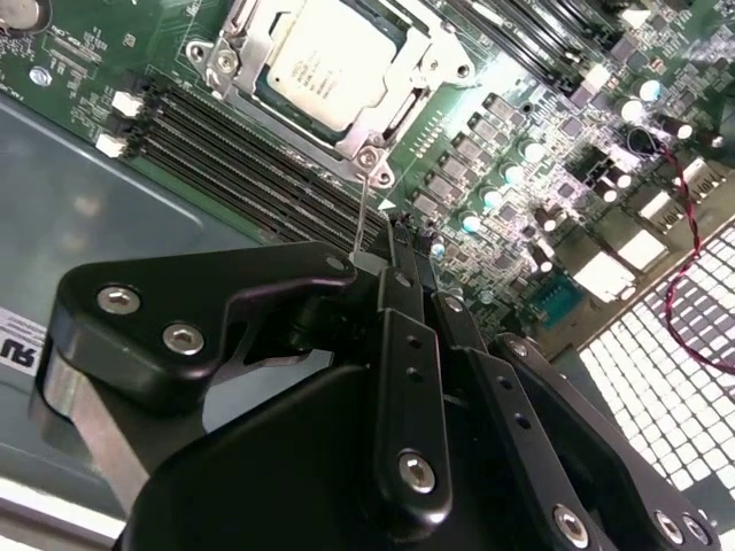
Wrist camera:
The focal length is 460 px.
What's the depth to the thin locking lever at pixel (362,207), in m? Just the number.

0.213

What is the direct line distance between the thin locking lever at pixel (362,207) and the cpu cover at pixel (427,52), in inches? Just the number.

2.8

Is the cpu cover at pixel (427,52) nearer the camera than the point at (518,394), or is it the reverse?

point at (518,394)

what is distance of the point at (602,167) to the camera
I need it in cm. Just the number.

19.6

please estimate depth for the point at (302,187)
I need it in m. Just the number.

0.212

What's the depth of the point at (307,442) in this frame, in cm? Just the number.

7.1

